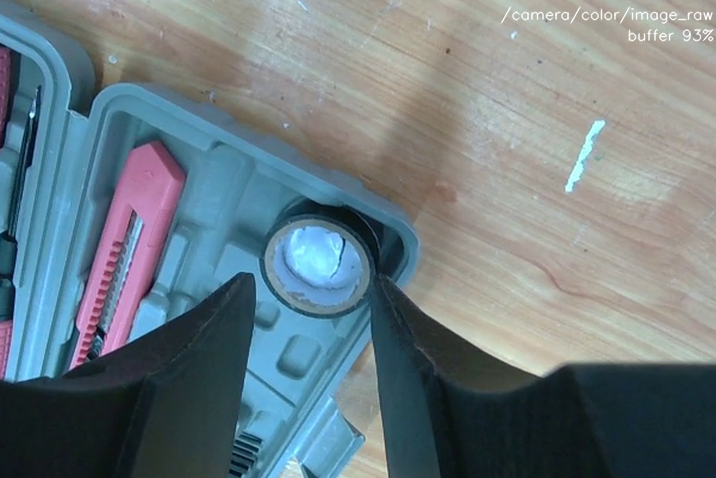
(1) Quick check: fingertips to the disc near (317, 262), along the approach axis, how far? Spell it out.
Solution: Eighteen millimetres.
